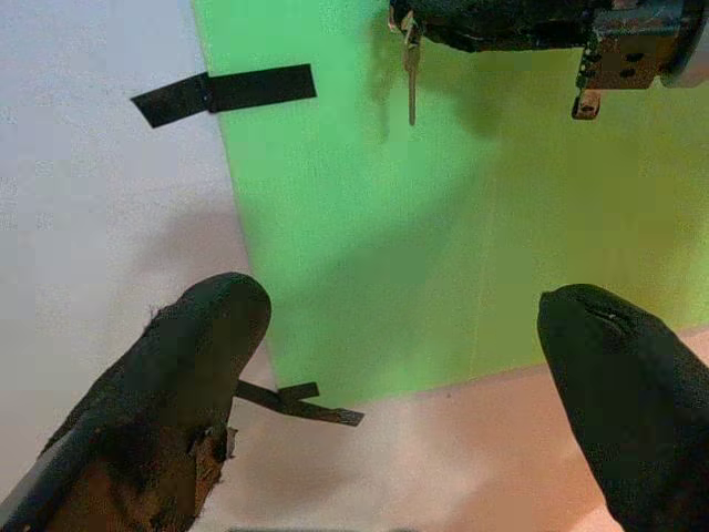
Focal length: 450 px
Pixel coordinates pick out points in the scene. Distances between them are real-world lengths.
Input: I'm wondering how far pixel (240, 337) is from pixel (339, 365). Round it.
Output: ~26 cm
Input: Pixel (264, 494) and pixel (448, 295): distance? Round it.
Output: ~25 cm
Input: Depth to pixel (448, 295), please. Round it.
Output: ~33 cm
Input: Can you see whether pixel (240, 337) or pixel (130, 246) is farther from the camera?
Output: Pixel (130, 246)
